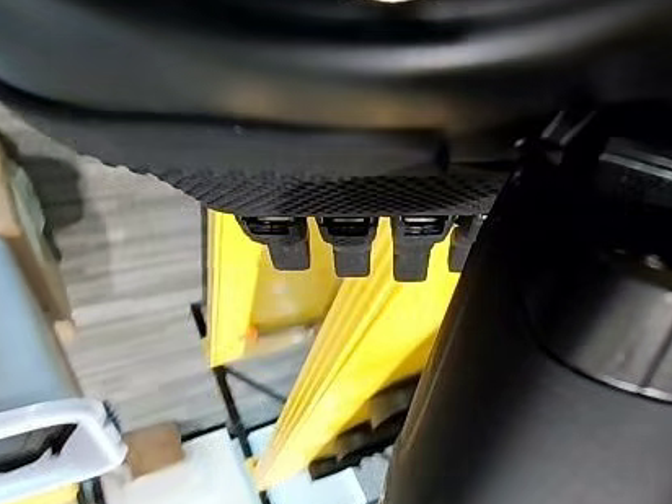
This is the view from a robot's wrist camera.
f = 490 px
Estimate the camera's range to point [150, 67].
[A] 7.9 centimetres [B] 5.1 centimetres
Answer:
B
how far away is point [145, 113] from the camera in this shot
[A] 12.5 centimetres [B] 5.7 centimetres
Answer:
B
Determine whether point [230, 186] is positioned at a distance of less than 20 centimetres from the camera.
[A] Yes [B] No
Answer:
A
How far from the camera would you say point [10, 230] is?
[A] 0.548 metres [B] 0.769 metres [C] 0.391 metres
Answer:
B
